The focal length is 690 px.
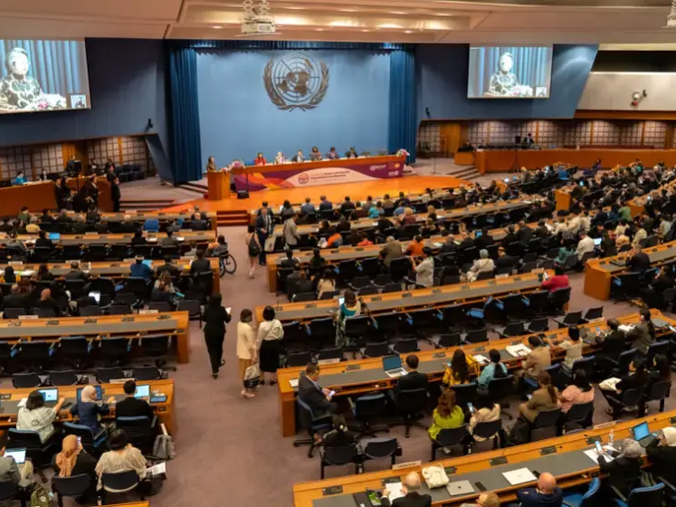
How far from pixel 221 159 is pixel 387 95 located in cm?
821

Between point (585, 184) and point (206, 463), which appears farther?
point (585, 184)

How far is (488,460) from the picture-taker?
7.36 m

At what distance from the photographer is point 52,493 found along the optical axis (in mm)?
8069

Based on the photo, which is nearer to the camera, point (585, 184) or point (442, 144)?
point (585, 184)

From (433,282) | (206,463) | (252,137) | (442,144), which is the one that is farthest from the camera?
(442,144)

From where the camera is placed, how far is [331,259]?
14.9m

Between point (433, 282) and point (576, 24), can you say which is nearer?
point (433, 282)

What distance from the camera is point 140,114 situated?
25427 mm

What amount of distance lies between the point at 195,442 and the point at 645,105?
31.8 meters

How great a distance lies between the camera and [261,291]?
15262 mm

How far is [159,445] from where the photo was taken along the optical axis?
8.66 m

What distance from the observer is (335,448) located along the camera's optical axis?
7.86 m

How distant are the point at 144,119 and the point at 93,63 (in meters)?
2.62

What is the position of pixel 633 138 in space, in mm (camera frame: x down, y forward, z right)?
(-5960, 35704, 15361)

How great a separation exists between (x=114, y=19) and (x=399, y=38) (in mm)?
12287

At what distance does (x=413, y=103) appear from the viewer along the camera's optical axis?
3129cm

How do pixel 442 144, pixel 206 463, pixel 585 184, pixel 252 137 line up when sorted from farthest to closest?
pixel 442 144 > pixel 252 137 > pixel 585 184 > pixel 206 463

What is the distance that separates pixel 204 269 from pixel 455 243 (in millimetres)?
5689

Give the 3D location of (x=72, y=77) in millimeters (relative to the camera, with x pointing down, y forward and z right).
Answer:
(-5926, 23305, -8924)

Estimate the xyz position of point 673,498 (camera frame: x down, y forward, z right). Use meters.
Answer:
(2.61, 7.30, 3.58)

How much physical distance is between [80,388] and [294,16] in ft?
59.4

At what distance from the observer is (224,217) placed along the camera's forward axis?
21713 millimetres
